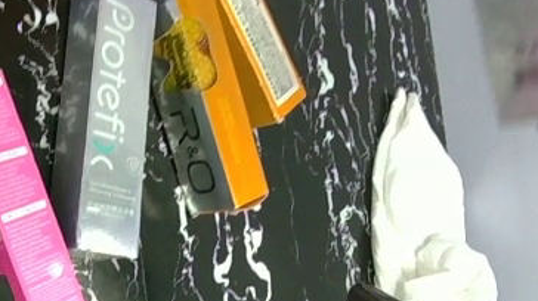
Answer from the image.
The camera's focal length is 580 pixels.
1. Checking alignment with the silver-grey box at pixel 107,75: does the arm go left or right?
left
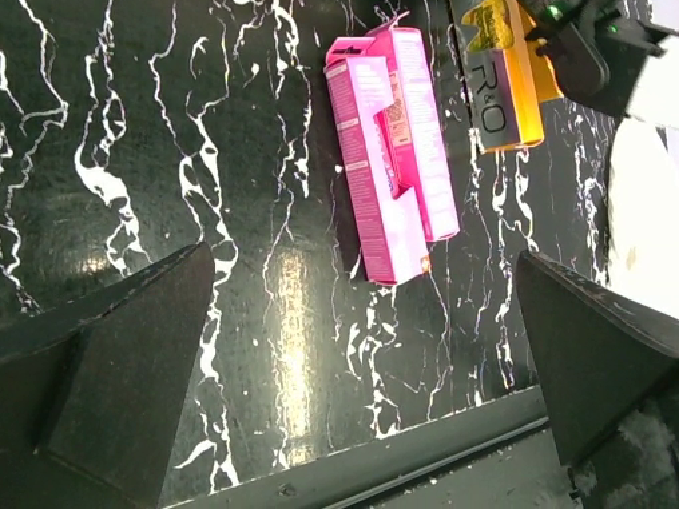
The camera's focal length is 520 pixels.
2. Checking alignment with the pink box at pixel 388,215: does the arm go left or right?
right
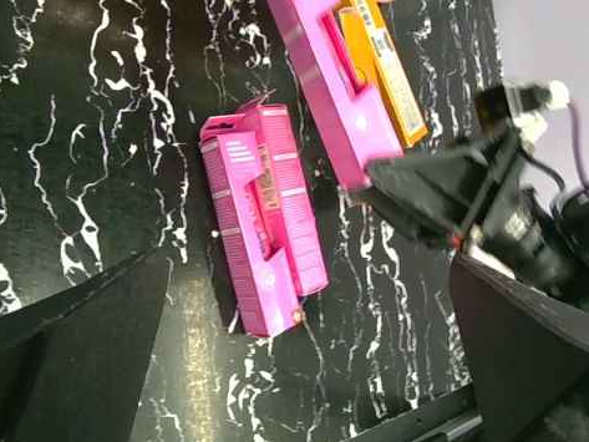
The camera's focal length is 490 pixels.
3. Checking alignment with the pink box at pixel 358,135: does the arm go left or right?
right
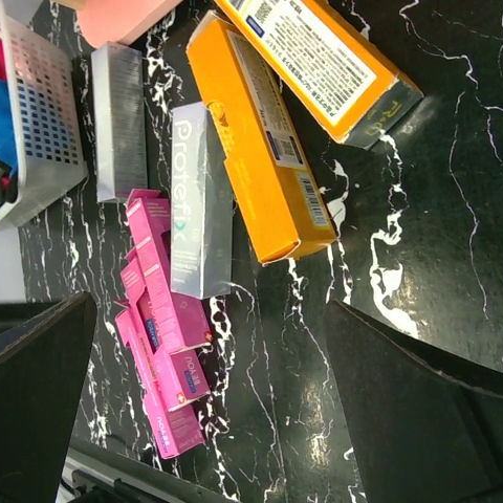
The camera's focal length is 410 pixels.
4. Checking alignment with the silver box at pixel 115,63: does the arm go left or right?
left
